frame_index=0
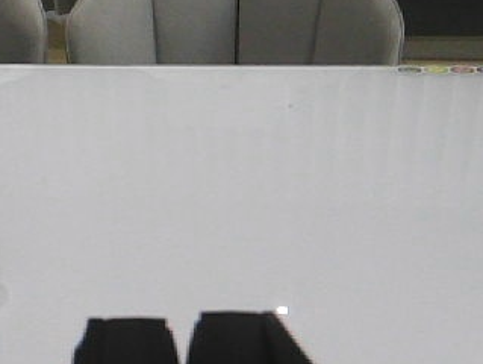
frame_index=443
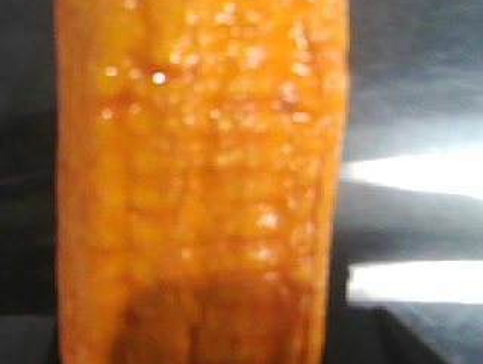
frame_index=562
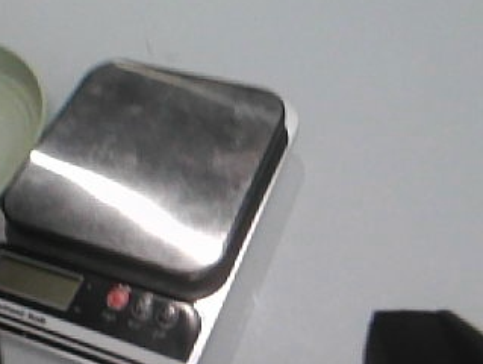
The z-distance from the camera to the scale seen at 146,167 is 42 cm.
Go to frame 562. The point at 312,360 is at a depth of 38 cm.
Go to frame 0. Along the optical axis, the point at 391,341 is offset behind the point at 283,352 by 32 cm.
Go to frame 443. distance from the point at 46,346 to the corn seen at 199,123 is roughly 4 cm
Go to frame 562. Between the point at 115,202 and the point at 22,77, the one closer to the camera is the point at 115,202.
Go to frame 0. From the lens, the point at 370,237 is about 52 cm away.
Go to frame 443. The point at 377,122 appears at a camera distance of 13 cm.
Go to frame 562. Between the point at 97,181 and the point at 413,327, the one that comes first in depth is the point at 413,327.
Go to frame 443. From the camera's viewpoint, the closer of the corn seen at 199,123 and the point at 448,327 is the corn seen at 199,123.
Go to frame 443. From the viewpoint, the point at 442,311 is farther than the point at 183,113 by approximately 5 cm.
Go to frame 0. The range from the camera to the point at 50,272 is 47 cm.
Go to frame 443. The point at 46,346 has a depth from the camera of 10 cm.
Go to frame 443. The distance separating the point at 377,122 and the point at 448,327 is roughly 4 cm.
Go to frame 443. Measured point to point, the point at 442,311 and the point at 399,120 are 4 cm apart.
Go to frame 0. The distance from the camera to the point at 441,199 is 58 cm.
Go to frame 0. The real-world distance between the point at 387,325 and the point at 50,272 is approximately 21 cm.
